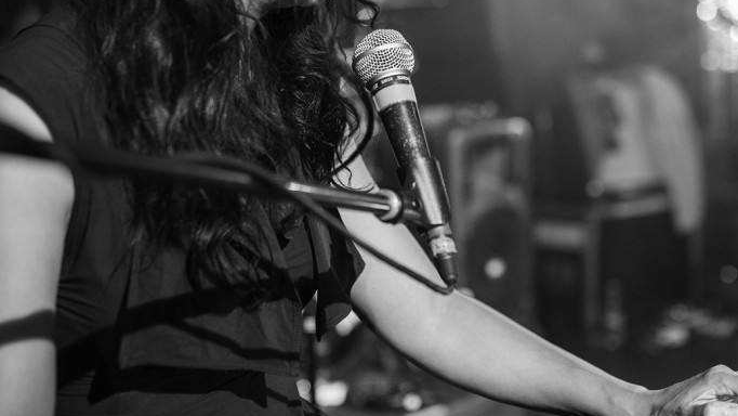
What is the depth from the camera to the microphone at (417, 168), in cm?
143.1
